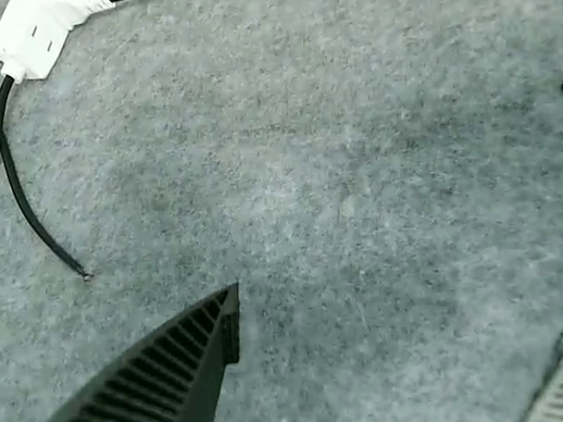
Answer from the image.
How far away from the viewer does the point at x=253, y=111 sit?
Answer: 21.7cm.
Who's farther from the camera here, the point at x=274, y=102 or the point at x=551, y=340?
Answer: The point at x=274, y=102.
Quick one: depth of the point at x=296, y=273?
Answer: 18.2cm.
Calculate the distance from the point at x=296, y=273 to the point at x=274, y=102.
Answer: 7.8cm.
